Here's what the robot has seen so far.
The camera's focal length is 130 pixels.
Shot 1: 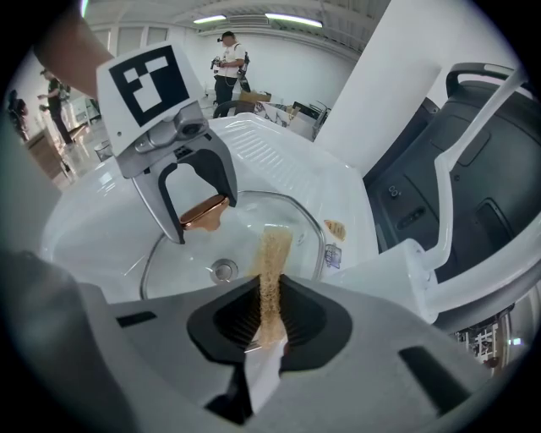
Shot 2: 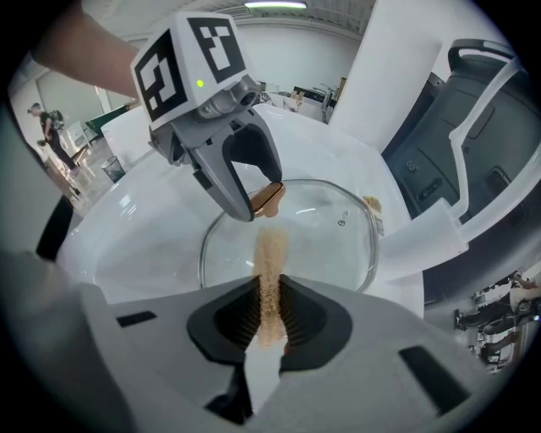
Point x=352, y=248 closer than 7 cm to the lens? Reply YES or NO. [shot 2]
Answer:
NO
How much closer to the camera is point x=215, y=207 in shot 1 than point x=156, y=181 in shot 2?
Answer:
13.9 cm
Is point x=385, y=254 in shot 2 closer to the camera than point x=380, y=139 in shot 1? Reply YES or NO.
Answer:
YES
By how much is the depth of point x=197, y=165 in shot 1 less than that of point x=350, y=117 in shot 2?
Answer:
18.8 cm
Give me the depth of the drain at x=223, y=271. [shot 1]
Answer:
26.1 cm
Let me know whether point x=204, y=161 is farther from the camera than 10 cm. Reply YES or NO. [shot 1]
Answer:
YES
